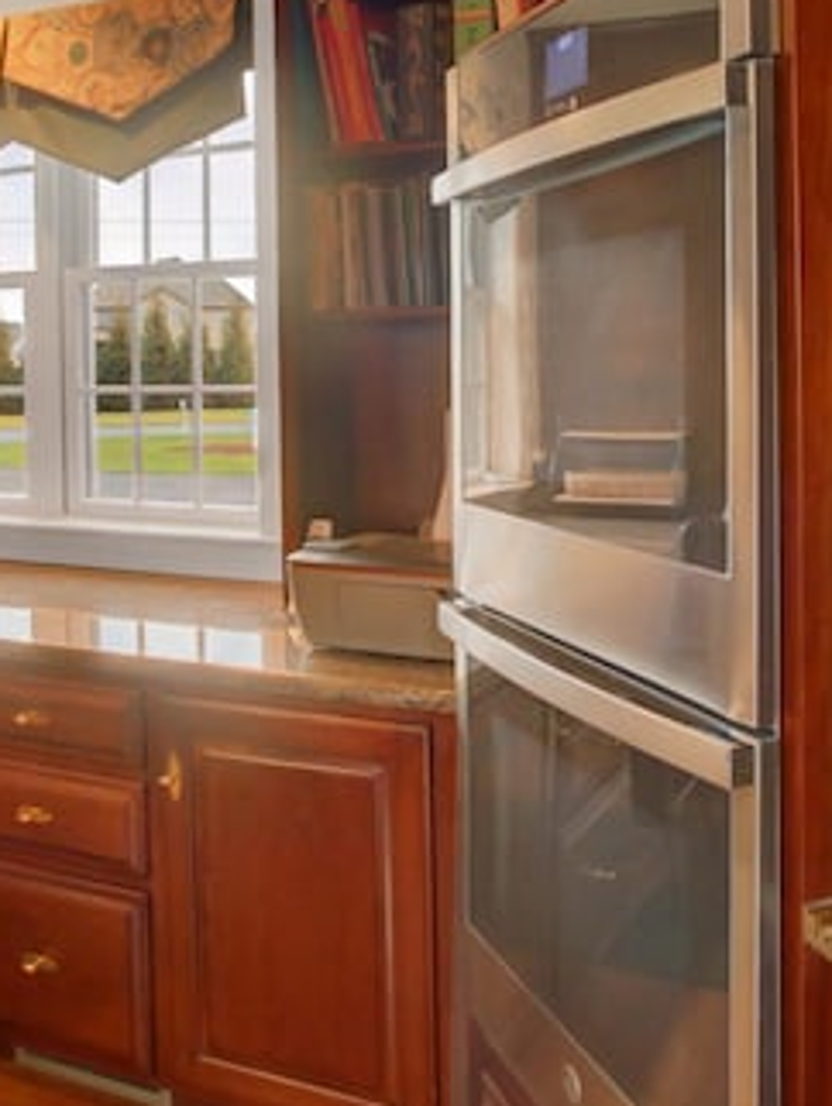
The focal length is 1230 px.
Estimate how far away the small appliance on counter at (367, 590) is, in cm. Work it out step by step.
Edges: (286, 583), (449, 583)
Physical span ≈ 25.6 cm
Apparent span = 449 - 286 = 163 px
Depth = focal length · physical span / apparent span = 1230 · 25.6 / 163 = 193.2 cm
